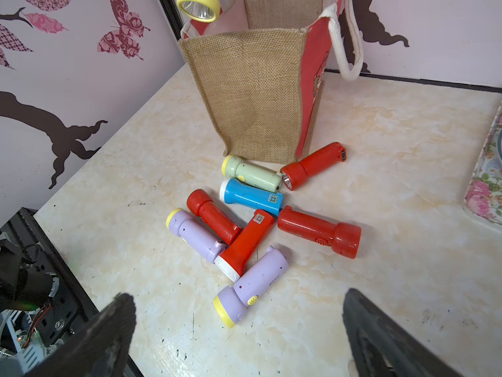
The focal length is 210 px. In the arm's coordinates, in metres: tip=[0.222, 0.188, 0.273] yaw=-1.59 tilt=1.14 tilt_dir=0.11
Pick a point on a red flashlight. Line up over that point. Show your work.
Red flashlight: at (340, 235)
Spot straight below the gripper: (288, 342)
Gap right in the image ≈ 0.094 m
Gap up in the image ≈ 0.116 m
Image right, in the arm's axes = (cos(yaw), sin(yaw)) = (cos(-1.59), sin(-1.59)) = (-0.019, -1.000)
Image up, in the arm's axes = (-sin(yaw), cos(yaw)) = (1.000, -0.019)
Move = gap right * image right + gap up * image up = 0.094 * (-0.019, -1.000) + 0.116 * (1.000, -0.019) = (0.114, -0.096) m
Goal = tip + move = (0.222, 0.188) + (0.114, -0.096) = (0.336, 0.092) m
Distance to move = sqrt(0.114^2 + (-0.096)^2) = 0.149 m
Lined up already (within 0.02 m)? 0.149 >= 0.02, so no
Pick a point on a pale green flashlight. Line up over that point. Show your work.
Pale green flashlight: at (254, 175)
Spot straight below the gripper: (288, 342)
Gap right in the image ≈ -0.030 m
Gap up in the image ≈ 0.245 m
Image right, in the arm's axes = (cos(yaw), sin(yaw)) = (cos(-1.59), sin(-1.59)) = (-0.019, -1.000)
Image up, in the arm's axes = (-sin(yaw), cos(yaw)) = (1.000, -0.019)
Move = gap right * image right + gap up * image up = -0.030 * (-0.019, -1.000) + 0.245 * (1.000, -0.019) = (0.246, 0.025) m
Goal = tip + move = (0.222, 0.188) + (0.246, 0.025) = (0.468, 0.213) m
Distance to move = sqrt(0.246^2 + 0.025^2) = 0.247 m
Lined up already (within 0.02 m)? 0.247 >= 0.02, so no
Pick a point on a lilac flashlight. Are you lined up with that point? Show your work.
Lilac flashlight: at (239, 296)
Spot straight below the gripper: (288, 342)
Gap right in the image ≈ -0.061 m
Gap up in the image ≈ 0.049 m
Image right, in the arm's axes = (cos(yaw), sin(yaw)) = (cos(-1.59), sin(-1.59)) = (-0.019, -1.000)
Image up, in the arm's axes = (-sin(yaw), cos(yaw)) = (1.000, -0.019)
Move = gap right * image right + gap up * image up = -0.061 * (-0.019, -1.000) + 0.049 * (1.000, -0.019) = (0.050, 0.060) m
Goal = tip + move = (0.222, 0.188) + (0.050, 0.060) = (0.272, 0.248) m
Distance to move = sqrt(0.050^2 + 0.060^2) = 0.078 m
Lined up (within 0.02 m)? 0.078 >= 0.02, so no
